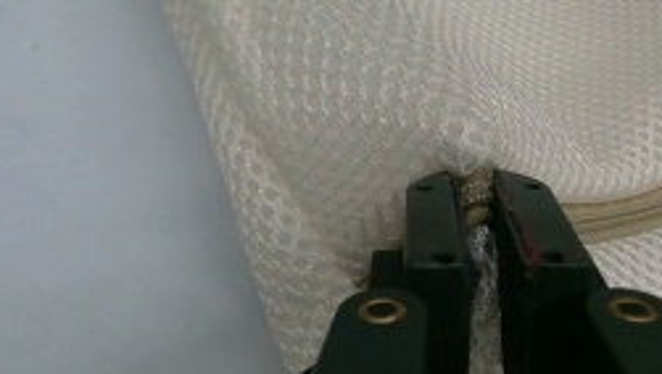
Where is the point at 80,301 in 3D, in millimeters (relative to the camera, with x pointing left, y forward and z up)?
(55, 136, -25)

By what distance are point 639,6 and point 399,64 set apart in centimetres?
10.8

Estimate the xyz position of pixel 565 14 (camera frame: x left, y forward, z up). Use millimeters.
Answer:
(-78, 181, 58)

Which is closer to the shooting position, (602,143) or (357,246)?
(357,246)

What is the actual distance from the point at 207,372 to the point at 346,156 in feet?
0.185

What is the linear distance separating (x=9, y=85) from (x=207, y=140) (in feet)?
0.176

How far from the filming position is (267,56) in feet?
0.418

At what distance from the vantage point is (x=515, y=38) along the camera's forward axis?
176mm

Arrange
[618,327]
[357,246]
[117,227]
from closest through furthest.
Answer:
[618,327]
[357,246]
[117,227]

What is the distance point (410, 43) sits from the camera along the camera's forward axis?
0.417 ft

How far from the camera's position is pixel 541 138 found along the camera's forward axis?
0.140 m

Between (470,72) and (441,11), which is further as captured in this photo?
(441,11)

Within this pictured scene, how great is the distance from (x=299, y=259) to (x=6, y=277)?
0.236ft

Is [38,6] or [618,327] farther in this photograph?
[38,6]

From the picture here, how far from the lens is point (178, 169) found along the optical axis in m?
0.154

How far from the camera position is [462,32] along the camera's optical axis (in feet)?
0.569

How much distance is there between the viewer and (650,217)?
0.463 ft

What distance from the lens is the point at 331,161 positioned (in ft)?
0.385

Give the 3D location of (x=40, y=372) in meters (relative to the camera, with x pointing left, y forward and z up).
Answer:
(0.059, 0.128, -0.039)

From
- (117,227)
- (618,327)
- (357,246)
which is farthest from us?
(117,227)

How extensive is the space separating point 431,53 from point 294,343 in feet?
0.222

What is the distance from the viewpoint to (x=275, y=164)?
0.120 m
